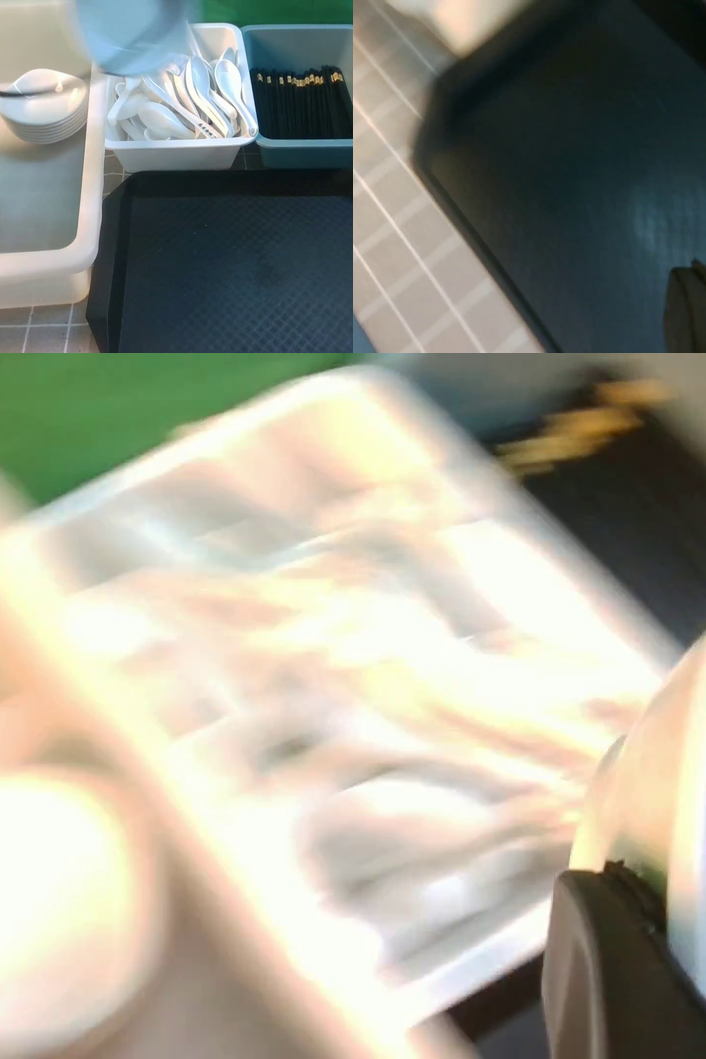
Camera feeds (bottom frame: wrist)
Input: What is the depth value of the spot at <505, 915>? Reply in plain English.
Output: 15.2 inches.
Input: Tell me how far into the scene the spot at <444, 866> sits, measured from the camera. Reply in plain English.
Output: The camera is 15.2 inches from the spot at <444, 866>.
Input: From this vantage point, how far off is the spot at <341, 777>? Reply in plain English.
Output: About 15.4 inches.
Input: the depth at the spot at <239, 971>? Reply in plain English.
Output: The depth is 16.7 inches.
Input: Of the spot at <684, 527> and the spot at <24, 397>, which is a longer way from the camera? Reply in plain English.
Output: The spot at <684, 527> is further away.
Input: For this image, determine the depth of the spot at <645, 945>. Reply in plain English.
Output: Close to 3.8 inches.
